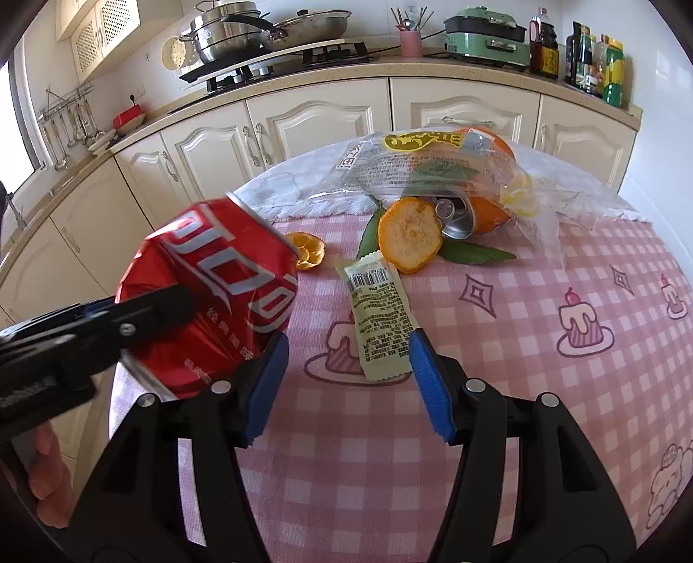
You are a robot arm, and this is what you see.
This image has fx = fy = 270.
Locate a wrapper and estimate the distance from the camera (centimeters). 377,314, 14.6 cm
Locate the smaller peel and estimate the distance from the camera (centimeters). 310,251, 19.2 cm
